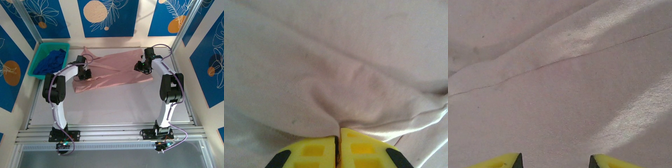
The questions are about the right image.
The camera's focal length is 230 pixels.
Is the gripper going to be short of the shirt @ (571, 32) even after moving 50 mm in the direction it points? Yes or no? Yes.
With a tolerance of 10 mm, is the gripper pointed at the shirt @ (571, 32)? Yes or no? No.
